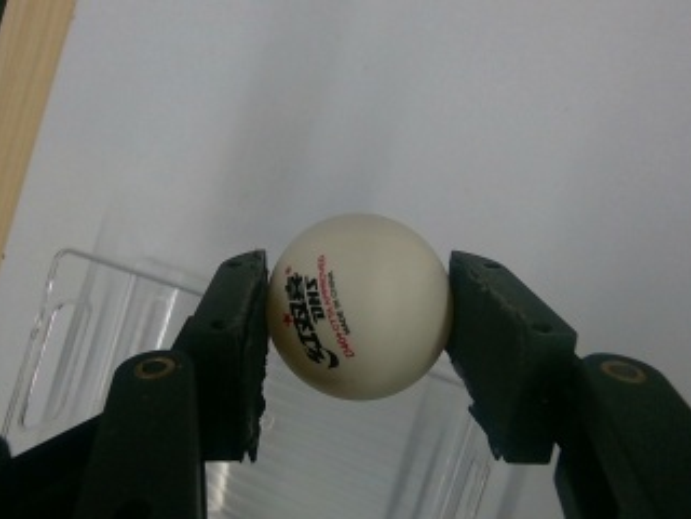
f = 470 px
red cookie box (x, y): Not in frame.
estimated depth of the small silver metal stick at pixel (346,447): Not in the image.
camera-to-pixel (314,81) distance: 32 centimetres.
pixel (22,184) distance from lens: 39 centimetres.
